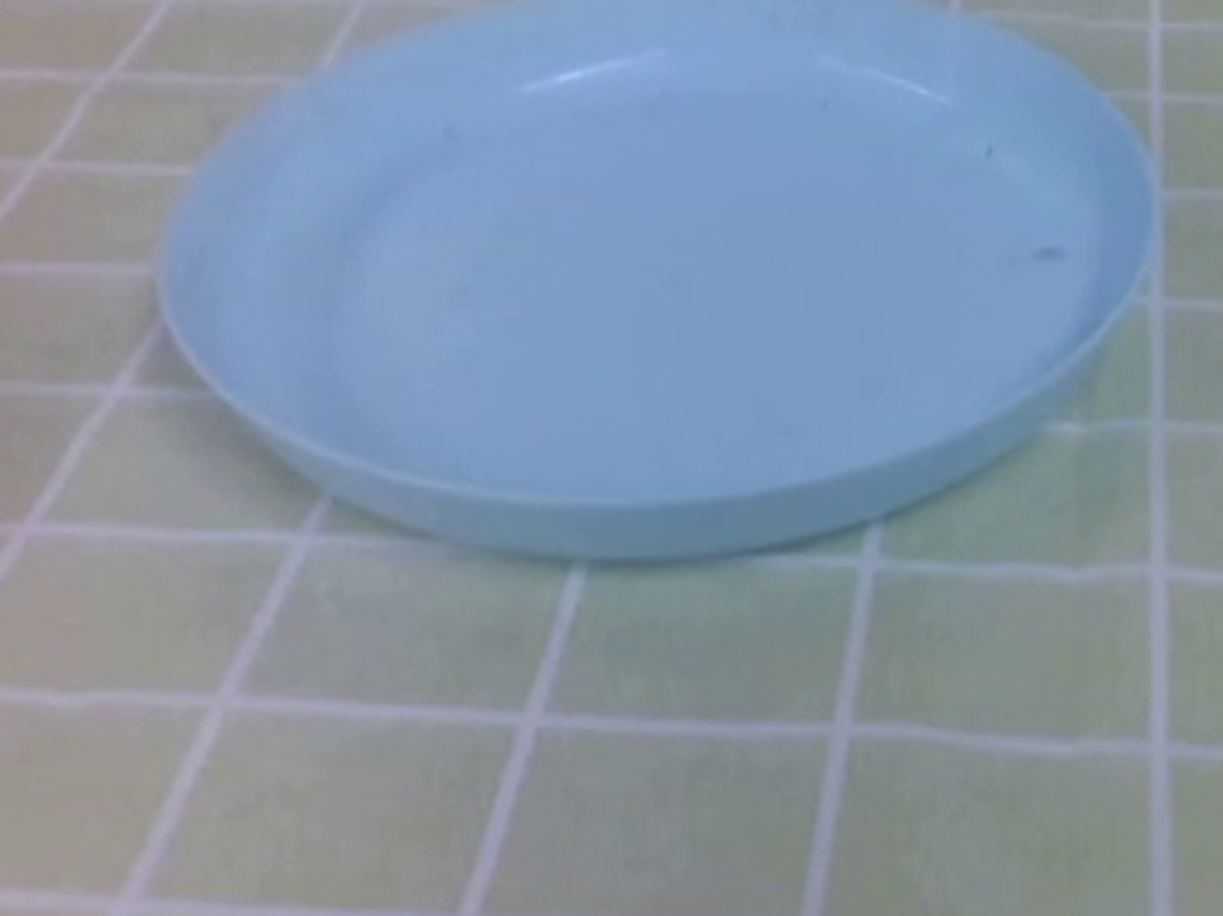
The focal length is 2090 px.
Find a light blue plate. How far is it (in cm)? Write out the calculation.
Pixel: (333, 399)
Edge pixels: (164, 271), (1141, 271)
Size in pixels = 1141 - 164 = 977 px
True size ≈ 18.8 cm
Distance = focal length × true size / size in pixels = 2090 × 18.8 / 977 = 40.2 cm
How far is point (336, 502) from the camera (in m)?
0.38
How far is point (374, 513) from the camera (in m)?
0.37
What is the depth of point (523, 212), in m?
0.45
